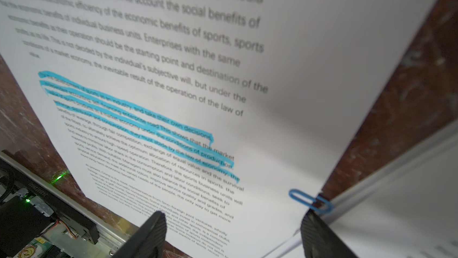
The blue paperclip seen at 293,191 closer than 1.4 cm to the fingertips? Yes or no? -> no
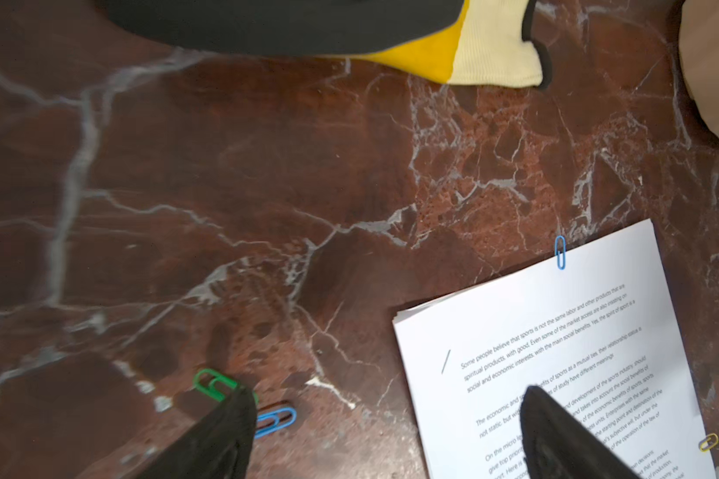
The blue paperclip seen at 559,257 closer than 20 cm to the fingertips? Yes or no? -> yes
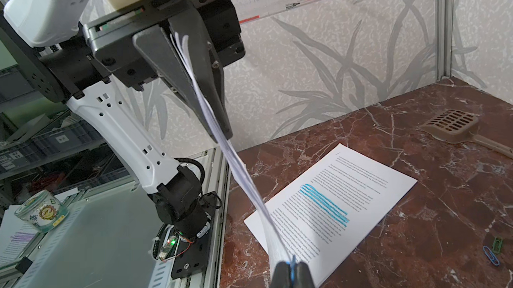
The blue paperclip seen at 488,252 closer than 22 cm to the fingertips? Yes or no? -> no
